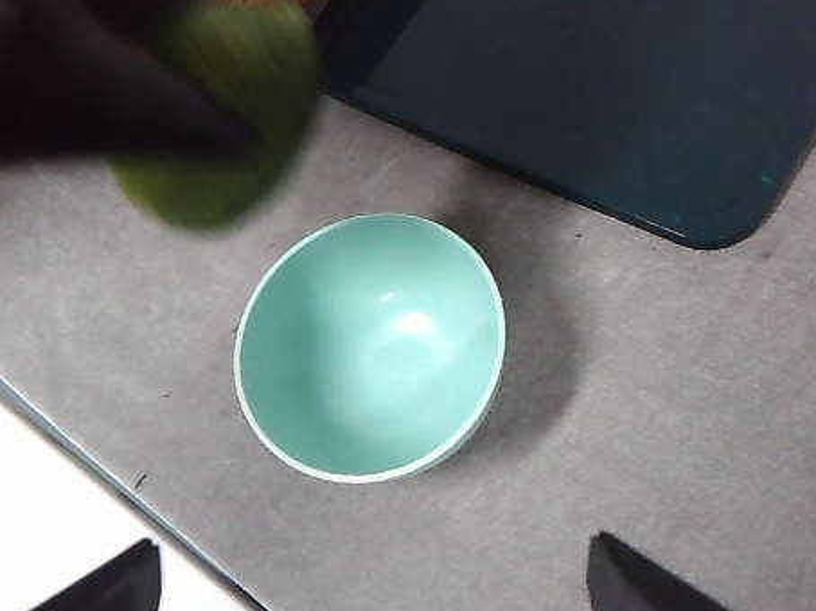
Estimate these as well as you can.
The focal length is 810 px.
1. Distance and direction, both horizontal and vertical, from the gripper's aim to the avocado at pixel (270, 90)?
Left 2.9 centimeters and up 6.2 centimeters.
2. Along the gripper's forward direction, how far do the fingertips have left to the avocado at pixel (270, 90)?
Approx. 13.4 centimeters.
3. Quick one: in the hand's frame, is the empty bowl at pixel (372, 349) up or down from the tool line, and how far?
Down 6.3 centimeters.
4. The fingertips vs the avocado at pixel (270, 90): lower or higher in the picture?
Lower.
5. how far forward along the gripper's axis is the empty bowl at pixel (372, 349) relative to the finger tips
Approx. 26.8 centimeters.
